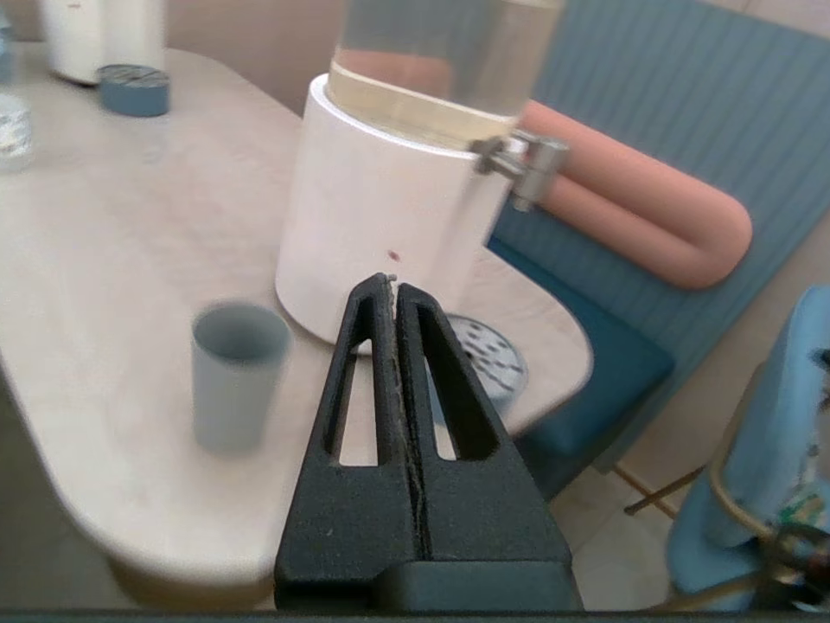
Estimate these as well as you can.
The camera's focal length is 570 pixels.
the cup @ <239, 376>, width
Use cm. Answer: ~6.8 centimeters
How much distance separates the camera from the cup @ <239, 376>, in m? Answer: ~0.413 meters
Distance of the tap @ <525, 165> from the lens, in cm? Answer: ~47.8 centimeters
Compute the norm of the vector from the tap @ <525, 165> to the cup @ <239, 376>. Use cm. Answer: ~29.6 centimeters
